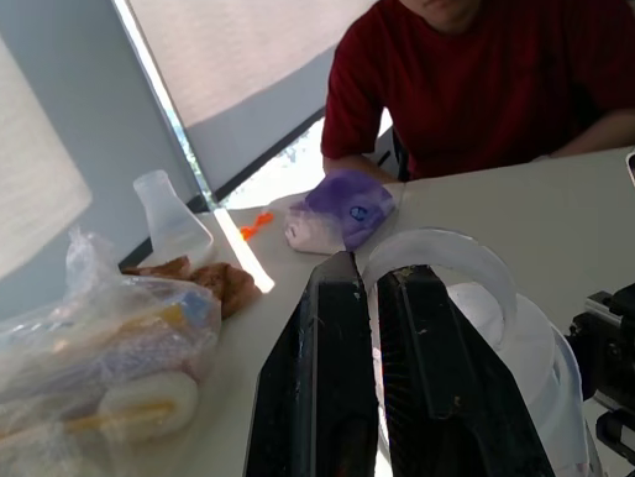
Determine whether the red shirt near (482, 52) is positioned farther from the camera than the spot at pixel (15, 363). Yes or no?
Yes
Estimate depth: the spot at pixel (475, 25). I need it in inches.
31.7
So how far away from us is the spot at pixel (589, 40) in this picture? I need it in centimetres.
76.9
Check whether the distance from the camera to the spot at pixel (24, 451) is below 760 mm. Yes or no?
Yes
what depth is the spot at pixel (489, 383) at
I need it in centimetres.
6.5
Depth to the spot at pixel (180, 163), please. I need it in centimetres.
115.0
